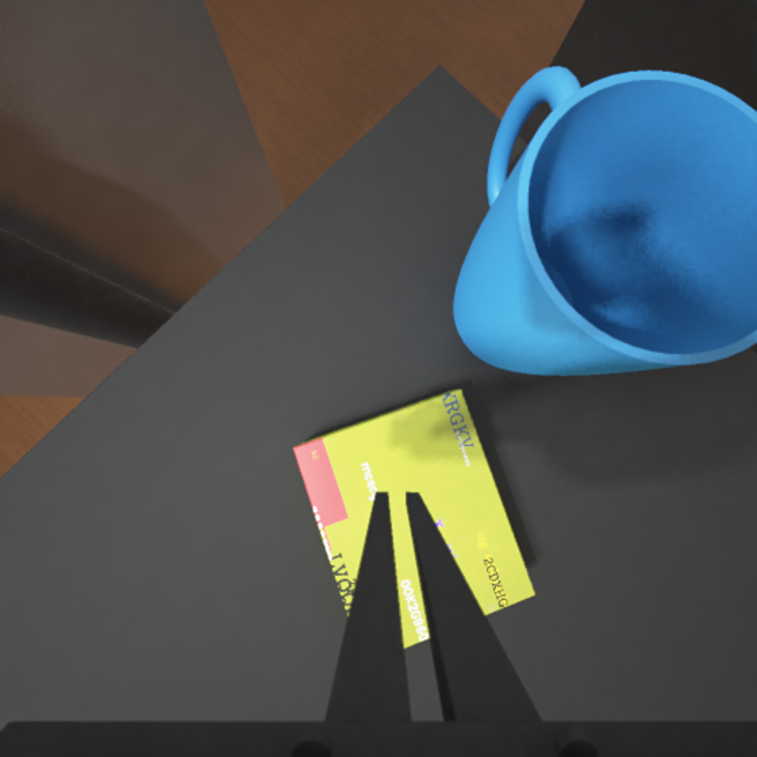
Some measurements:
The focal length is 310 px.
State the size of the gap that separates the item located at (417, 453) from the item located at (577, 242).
2.2 centimeters

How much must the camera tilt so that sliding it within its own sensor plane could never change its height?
5°

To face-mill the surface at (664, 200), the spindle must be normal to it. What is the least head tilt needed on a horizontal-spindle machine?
2°

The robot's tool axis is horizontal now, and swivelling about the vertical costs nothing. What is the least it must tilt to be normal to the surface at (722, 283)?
1°

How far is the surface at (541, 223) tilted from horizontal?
82°

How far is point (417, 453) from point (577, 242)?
14.5 centimeters

